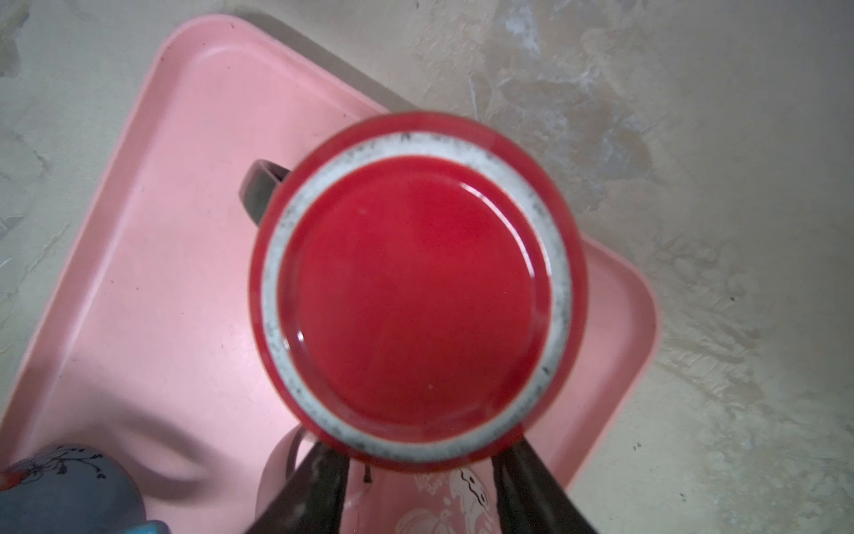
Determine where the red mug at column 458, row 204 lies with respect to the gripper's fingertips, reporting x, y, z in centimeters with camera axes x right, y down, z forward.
[0.9, -6.2, -3.2]
